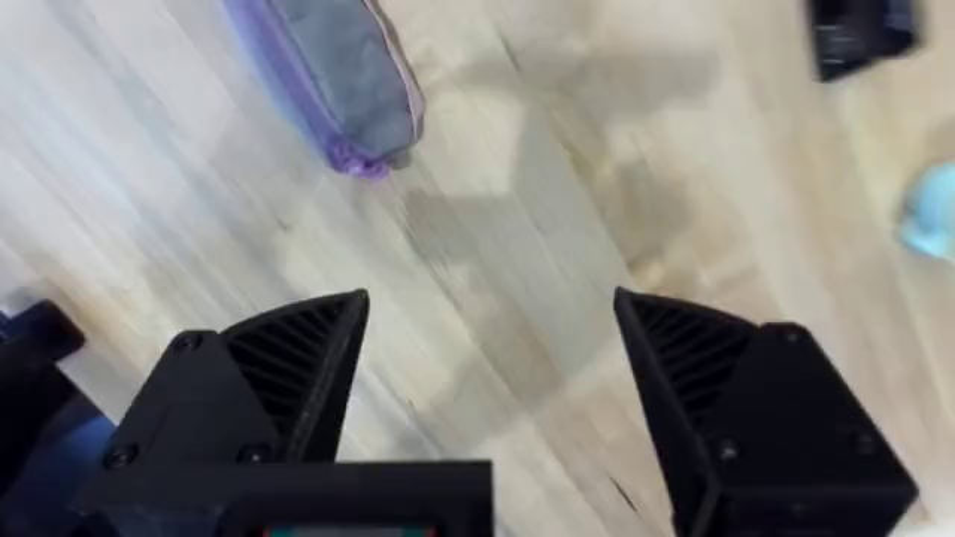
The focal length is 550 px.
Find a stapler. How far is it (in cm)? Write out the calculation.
Location: (857, 30)
Edge pixels: (811, 41), (921, 41)
Span in the image = 921 - 811 = 110 px
True span ≈ 6.5 cm
Distance = focal length × true span / span in the image = 550 × 6.5 / 110 = 32.5 cm
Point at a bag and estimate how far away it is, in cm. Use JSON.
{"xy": [342, 75], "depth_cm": 30.1}
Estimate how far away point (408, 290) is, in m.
0.436
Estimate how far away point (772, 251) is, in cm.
42.7
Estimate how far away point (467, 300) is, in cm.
44.0
